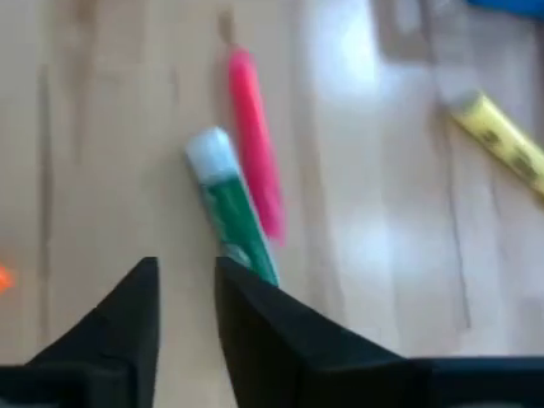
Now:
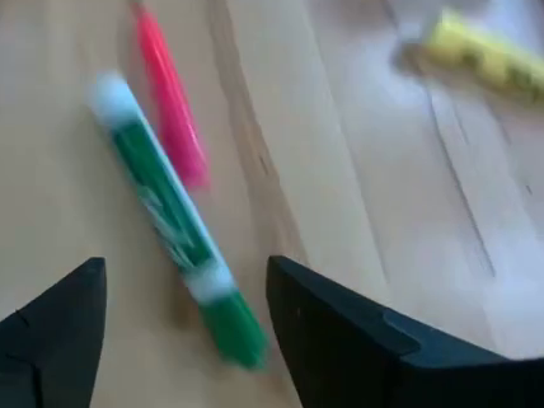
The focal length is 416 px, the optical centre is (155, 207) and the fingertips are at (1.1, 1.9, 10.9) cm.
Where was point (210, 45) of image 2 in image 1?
[291, 90]
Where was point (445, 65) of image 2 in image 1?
[465, 131]
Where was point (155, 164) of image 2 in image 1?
[251, 226]
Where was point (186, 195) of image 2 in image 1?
[271, 258]
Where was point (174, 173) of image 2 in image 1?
[263, 234]
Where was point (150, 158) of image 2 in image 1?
[247, 218]
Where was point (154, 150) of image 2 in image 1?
[249, 210]
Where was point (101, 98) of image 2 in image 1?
[204, 151]
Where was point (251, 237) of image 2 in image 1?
[304, 285]
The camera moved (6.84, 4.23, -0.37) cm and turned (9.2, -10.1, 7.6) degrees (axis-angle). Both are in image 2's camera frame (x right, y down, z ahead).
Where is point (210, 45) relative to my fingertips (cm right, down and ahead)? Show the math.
In image 1: (291, 90)
Lens distortion: small
Without the rotation = (291, 90) rotated by (-9.2, 10.1, -7.6) degrees = (358, 131)
Disparity in x = 358 − 210 = 148 px
Pixels from centre = 358 − 155 = 203 px
Depth = (focal length × move right − pixels from centre × move ahead) / disparity = (416 × 6.84 − 203 × (-0.37)) / 148 = (2845.44 − (-75.11)) / 148 = 2920.55 / 148 = 19.7 cm
Right of the camera = (x − centre x) × depth / focal length = (210 − 155) × 19.7 / 416 = 2.6 cm
Down from the camera = (y − centre y) × depth / focal length = (45 − 207) × 19.7 / 416 = -7.7 cm
Offset = (right, down, depth) − fingertips = (2.6, -7.7, 19.7) − (1.1, 1.9, 10.9) = (1.5, -9.6, 8.8) cm
Is that point where the fingertips would close? no
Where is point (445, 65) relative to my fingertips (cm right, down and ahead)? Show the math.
In image 1: (465, 131)
Lens distortion: small
Without the rotation = (465, 131) rotated by (-9.2, 10.1, -7.6) degrees = (575, 141)
Disparity in x = 575 − 445 = 130 px
Pixels from centre = 575 − 155 = 420 px
Depth = (focal length × move right − pixels from centre × move ahead) / disparity = (416 × 6.84 − 420 × (-0.37)) / 130 = (2845.44 − (-155.4)) / 130 = 3000.84 / 130 = 23.1 cm
Right of the camera ≈ 16.3 cm
Down from the camera ≈ -8.0 cm
Offset = (right, down, depth) − fingertips = (16.3, -8.0, 23.1) − (1.1, 1.9, 10.9) = (15.2, -9.9, 12.2) cm
Is that point where the fingertips would close? no
